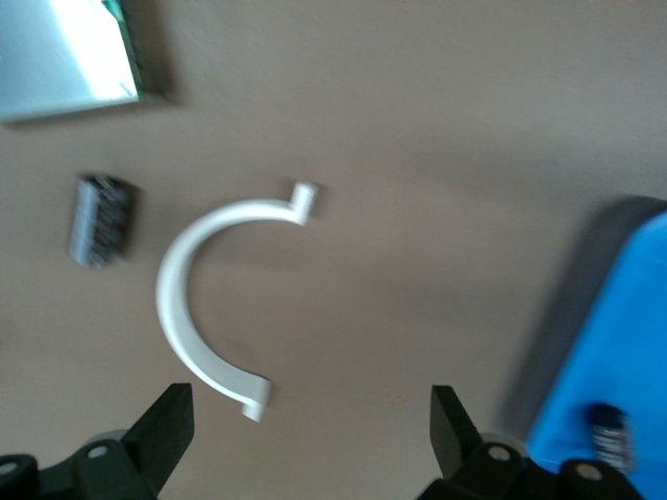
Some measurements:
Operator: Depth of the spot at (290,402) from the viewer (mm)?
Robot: 352 millimetres
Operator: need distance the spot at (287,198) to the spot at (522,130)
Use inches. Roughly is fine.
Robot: 7 inches
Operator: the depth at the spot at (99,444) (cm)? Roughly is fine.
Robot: 11 centimetres
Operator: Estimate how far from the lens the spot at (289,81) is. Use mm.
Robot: 264 millimetres
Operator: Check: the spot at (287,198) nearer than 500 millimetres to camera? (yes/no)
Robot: yes
